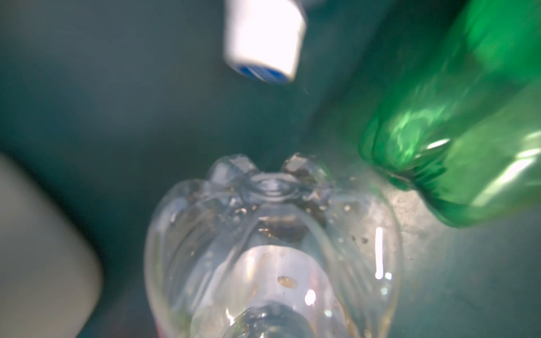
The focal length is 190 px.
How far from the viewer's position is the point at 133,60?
0.133m

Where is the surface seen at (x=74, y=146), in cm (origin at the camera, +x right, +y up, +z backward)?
(-16.7, 3.3, -16.5)

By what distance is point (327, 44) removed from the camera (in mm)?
103

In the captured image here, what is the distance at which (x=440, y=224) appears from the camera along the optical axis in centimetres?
11.0

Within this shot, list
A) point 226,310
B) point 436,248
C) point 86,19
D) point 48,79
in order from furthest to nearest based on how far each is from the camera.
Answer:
point 48,79
point 86,19
point 436,248
point 226,310

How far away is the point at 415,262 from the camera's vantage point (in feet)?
0.387

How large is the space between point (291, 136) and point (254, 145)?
0.083 feet

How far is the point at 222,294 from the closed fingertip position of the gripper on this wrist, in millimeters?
21

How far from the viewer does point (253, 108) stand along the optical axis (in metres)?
0.121

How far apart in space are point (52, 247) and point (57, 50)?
0.487 ft

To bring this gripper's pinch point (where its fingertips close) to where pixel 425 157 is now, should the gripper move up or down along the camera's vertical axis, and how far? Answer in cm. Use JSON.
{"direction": "up", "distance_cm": 6.0}

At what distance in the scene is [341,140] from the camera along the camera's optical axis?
0.112m

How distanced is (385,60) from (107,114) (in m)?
0.194

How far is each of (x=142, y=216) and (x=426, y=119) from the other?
0.637 ft

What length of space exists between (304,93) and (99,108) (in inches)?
6.26

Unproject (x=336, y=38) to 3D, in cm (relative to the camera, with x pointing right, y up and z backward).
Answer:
(3.7, 7.4, -10.2)

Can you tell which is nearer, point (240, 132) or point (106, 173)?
point (240, 132)

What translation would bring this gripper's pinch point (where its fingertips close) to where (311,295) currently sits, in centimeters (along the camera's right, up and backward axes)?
(2.2, 0.4, 0.7)

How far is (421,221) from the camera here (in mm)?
112

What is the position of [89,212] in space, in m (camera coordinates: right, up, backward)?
(-0.167, -0.022, -0.179)

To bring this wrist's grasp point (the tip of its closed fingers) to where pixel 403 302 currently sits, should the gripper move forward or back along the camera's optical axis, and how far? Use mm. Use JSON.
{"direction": "forward", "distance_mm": 32}

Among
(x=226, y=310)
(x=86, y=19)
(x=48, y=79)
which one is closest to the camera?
(x=226, y=310)

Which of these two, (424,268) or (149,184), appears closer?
(424,268)

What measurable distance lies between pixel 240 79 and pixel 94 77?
0.386 ft

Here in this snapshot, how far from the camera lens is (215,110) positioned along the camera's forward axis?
127 millimetres

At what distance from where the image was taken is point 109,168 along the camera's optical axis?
0.161 m
